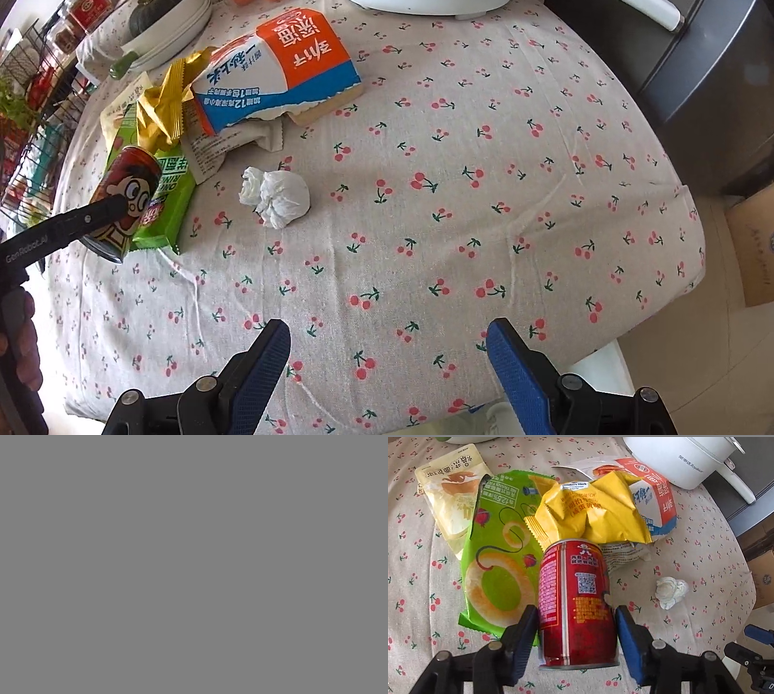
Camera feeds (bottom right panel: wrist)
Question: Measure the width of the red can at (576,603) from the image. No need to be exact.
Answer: 4 centimeters

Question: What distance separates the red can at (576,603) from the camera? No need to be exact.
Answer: 10 centimeters

